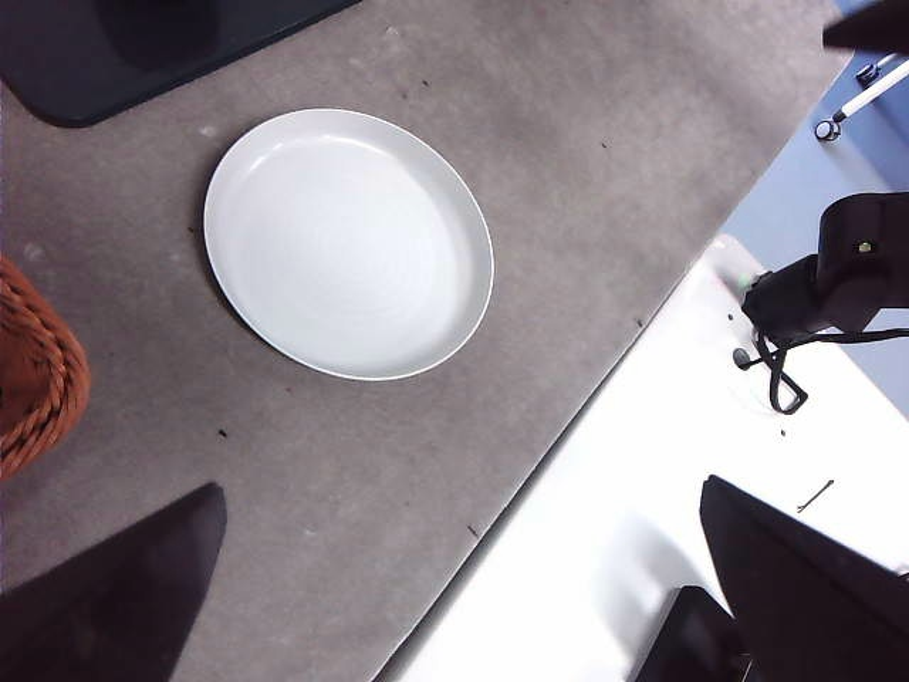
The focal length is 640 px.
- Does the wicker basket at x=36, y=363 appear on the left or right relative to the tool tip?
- Left
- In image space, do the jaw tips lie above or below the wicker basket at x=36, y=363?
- Below
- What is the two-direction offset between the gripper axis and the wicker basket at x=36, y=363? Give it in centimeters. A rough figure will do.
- 19 cm left, then 4 cm down
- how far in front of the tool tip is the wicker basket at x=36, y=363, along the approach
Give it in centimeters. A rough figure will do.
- 15 cm
